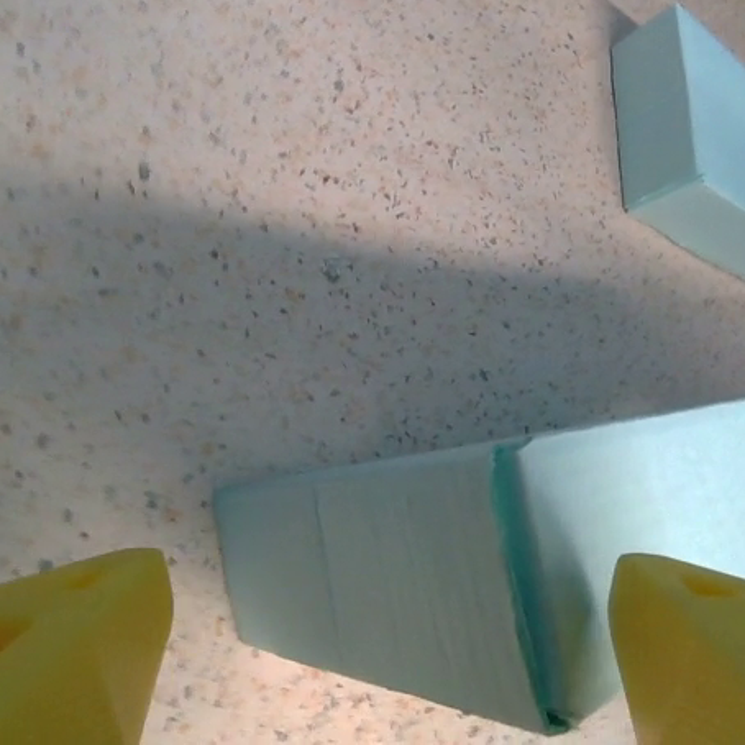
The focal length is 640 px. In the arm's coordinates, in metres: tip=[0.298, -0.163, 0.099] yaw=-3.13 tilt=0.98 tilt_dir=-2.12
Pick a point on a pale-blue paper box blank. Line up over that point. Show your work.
Pale-blue paper box blank: pixel (717, 161)
Spot straight below the gripper: (175, 570)
Gap right in the picture ~ 0.235 m
Gap up in the picture ~ 0.189 m
Picture right, in the arm's axes = (cos(yaw), sin(yaw)) = (cos(-3.13), sin(-3.13)) = (-1.000, -0.012)
Picture up, in the arm's axes = (-sin(yaw), cos(yaw)) = (0.012, -1.000)
Move = gap right * picture right + gap up * picture up = 0.235 * (-1.000, -0.012) + 0.189 * (0.012, -1.000) = (-0.233, -0.192) m
New position = tip + move = (0.298, -0.163) + (-0.233, -0.192) = (0.065, -0.355) m
Distance to move = sqrt((-0.233)**2 + (-0.192)**2) = 0.302 m
Lined up already (within 0.02 m)? 0.302 >= 0.02, so no
